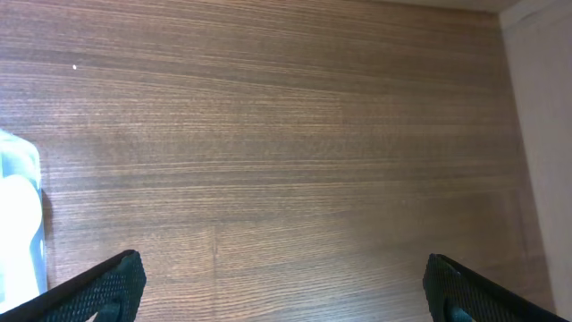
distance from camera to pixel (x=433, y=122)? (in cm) 41.6
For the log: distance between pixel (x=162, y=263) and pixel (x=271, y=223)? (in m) 0.121
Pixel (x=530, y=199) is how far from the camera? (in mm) 446
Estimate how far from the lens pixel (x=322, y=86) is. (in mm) 374
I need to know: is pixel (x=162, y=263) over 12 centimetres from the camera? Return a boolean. true
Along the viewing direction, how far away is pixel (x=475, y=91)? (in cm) 44.6
